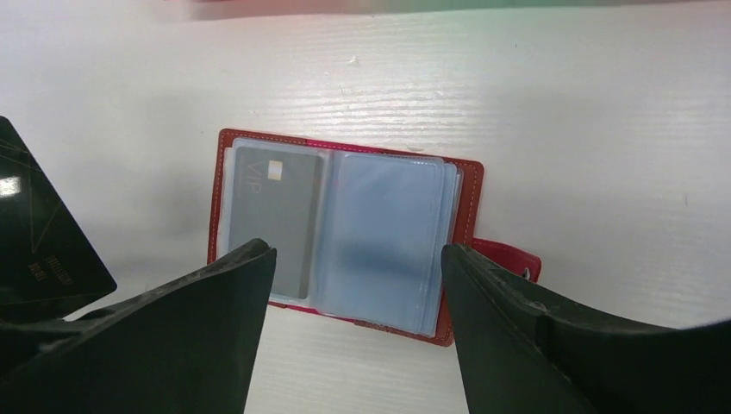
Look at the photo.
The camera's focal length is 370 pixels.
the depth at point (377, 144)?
Approximately 21.1 centimeters.
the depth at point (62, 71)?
Approximately 25.5 centimeters.
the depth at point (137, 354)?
Approximately 6.1 centimeters.
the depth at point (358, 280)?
Approximately 21.3 centimeters.
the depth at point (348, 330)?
Approximately 22.5 centimeters.
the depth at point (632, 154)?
Approximately 18.3 centimeters.
